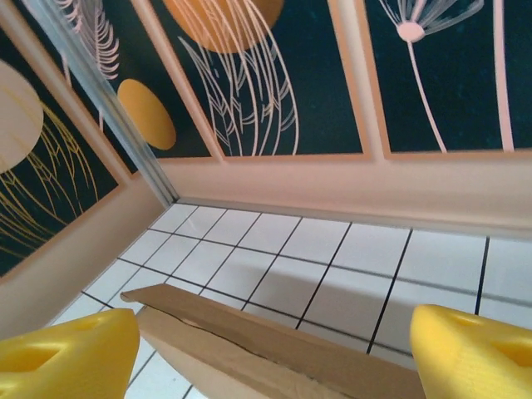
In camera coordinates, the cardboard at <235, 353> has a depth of 254 millimeters.
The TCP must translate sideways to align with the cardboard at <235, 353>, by 26 millimeters to the left.
